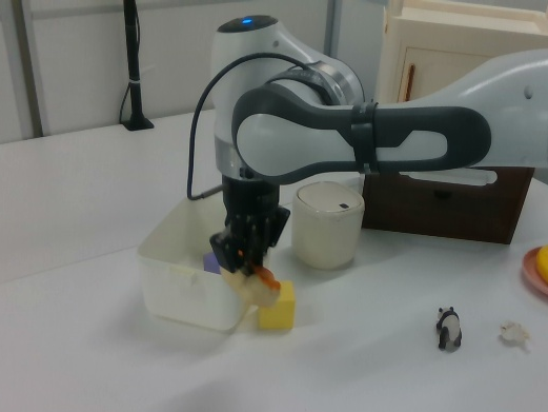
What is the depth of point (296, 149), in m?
0.623
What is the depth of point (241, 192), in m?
0.800
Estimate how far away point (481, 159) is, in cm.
59.6
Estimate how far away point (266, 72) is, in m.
0.707
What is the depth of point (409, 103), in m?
0.593
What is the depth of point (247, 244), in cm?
86.8
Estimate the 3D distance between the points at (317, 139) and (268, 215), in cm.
26.1
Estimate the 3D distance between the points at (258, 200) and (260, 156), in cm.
17.6
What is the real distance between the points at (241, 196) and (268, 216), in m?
0.069
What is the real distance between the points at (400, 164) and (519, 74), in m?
0.132
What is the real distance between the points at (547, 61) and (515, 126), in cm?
6.4
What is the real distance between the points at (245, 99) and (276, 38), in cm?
10.0
